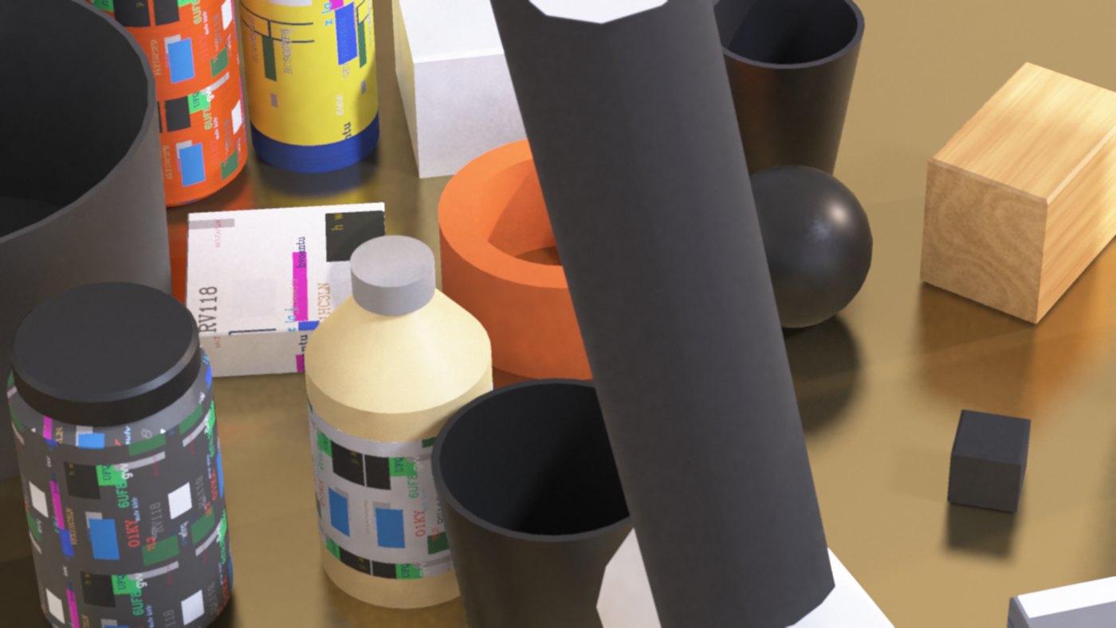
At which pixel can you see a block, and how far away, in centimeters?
(453, 83), 139.0 centimeters

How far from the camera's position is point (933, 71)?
1477 mm

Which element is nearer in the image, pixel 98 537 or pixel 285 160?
pixel 98 537

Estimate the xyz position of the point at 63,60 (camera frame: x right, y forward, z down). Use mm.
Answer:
(-207, 1348, -106)

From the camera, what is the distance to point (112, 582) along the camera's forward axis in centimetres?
116.0

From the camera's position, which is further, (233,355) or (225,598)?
(233,355)

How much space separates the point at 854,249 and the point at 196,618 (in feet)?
1.013

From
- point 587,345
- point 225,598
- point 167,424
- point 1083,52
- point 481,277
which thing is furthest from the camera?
point 1083,52

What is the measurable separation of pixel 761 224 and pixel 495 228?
12.5 centimetres

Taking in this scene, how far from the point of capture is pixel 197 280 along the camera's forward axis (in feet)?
4.354

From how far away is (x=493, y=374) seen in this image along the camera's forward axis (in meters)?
1.313

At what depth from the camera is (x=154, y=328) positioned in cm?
113.8

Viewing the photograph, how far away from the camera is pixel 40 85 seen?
136.3cm

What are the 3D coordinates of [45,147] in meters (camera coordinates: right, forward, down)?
(-0.220, 1.383, -0.072)

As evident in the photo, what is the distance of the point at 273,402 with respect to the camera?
130.1 centimetres

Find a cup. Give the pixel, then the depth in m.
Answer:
(790, 95), 1.354 m

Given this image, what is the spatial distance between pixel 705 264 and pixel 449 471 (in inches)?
11.73

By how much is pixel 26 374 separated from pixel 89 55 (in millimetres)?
250

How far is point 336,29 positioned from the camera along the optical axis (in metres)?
1.380
